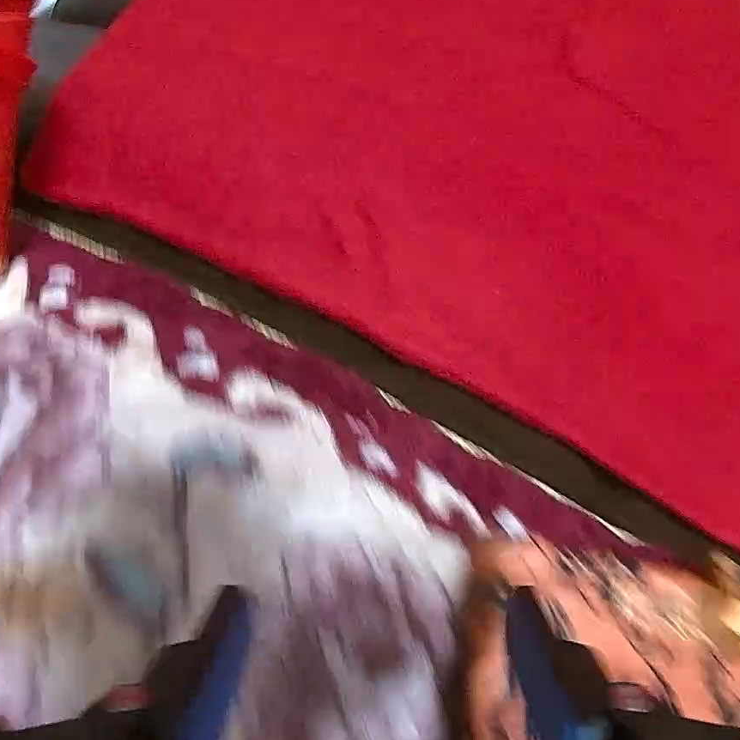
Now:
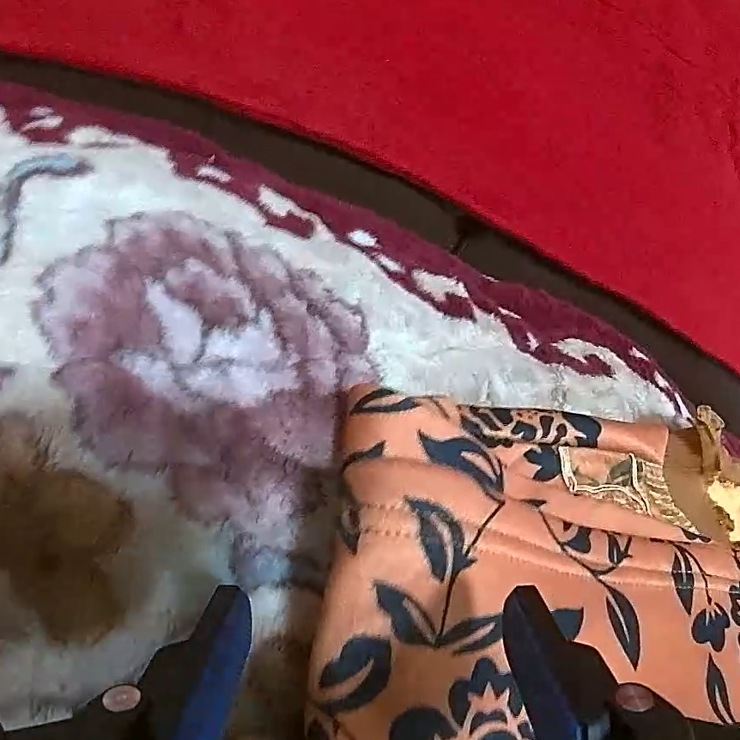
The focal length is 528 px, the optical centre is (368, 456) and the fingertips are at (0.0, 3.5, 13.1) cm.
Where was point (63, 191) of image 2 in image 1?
[234, 506]
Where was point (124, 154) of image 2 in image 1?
[287, 435]
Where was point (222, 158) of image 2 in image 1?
[381, 416]
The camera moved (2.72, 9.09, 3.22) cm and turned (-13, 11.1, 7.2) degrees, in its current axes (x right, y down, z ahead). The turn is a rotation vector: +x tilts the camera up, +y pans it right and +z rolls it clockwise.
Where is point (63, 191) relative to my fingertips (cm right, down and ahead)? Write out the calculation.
In image 1: (234, 506)
Lens distortion: too large to triangulate
Estimated depth ≈ 18.1 cm
Right of the camera ≈ -13.3 cm
Down from the camera ≈ -11.6 cm
Offset = (right, down, depth) − fingertips = (-13.3, -11.6, 18.1) − (0.0, 3.5, 13.1) = (-13.3, -15.1, 5.0) cm
Between the fingers? no
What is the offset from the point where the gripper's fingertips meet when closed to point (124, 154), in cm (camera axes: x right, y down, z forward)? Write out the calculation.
In image 1: (287, 435)
Lens distortion: too large to triangulate
Estimated depth ≈ 21.7 cm
Right of the camera ≈ -12.6 cm
Down from the camera ≈ -15.5 cm
Offset = (right, down, depth) − fingertips = (-12.6, -15.5, 21.7) − (0.0, 3.5, 13.1) = (-12.6, -19.0, 8.6) cm
Between the fingers? no
